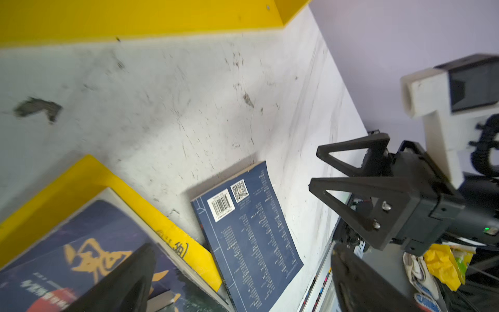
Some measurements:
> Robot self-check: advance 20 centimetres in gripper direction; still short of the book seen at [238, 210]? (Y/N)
N
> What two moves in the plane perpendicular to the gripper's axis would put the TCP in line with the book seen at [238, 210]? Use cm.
0.8 centimetres left, 9.4 centimetres down
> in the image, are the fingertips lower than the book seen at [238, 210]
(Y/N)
Y
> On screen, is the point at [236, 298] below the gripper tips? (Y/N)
Y
